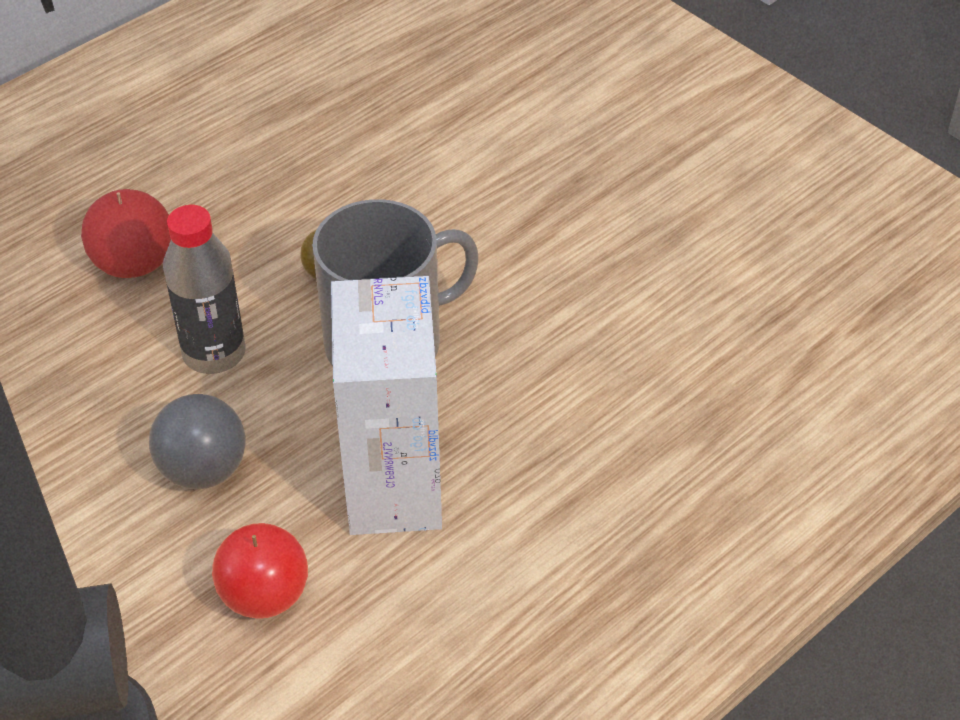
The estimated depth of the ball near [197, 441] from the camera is 111.2 centimeters.
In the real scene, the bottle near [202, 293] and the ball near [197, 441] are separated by 11.6 centimeters, point to point.
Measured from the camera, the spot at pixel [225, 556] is 105.8 centimeters away.
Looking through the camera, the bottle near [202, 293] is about 116.5 centimeters away.
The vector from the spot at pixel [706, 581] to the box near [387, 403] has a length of 25.6 centimeters.
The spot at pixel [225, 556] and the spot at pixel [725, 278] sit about 46.9 centimeters from each other.
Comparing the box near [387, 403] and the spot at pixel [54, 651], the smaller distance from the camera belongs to the spot at pixel [54, 651].
